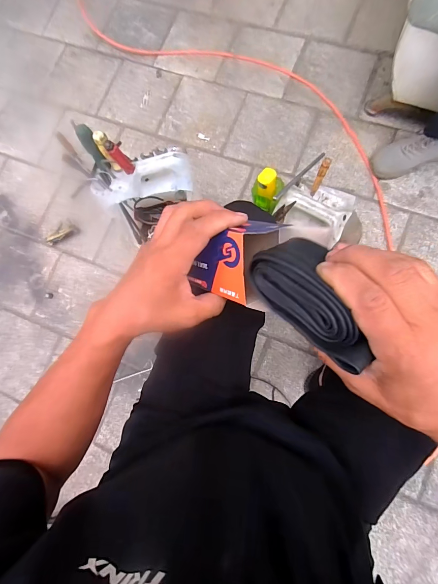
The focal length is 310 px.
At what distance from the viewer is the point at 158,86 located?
1.093 meters

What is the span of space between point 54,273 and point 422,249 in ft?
3.783

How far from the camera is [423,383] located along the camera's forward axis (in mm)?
205

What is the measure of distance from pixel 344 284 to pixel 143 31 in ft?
4.515

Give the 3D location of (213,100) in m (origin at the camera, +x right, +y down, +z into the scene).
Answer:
(-0.020, -0.654, 1.055)

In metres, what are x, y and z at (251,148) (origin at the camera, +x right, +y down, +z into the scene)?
(0.107, -0.472, 1.011)

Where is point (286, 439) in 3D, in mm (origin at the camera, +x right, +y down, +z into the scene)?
(86, 187, 391)

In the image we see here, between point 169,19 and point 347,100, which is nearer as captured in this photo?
point 347,100

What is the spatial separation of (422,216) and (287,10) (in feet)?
2.754

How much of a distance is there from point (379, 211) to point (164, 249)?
0.830 metres

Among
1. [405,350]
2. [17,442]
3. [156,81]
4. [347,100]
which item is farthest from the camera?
[156,81]

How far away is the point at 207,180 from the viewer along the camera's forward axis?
1.008 m

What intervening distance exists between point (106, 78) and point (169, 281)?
1.172m

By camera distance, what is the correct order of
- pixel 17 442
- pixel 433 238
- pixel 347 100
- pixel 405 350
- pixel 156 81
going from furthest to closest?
pixel 156 81 → pixel 347 100 → pixel 433 238 → pixel 17 442 → pixel 405 350

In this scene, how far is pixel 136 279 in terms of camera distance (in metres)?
0.317

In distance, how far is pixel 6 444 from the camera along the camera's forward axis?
324 millimetres

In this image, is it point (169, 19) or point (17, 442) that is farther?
point (169, 19)

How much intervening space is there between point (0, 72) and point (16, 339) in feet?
3.351

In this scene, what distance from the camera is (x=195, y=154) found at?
104.4 cm

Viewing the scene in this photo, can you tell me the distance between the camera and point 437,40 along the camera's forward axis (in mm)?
684

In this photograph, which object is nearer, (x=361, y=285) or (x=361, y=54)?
(x=361, y=285)

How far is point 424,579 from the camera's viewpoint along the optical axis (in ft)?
2.496

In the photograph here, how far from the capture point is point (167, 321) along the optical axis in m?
0.322
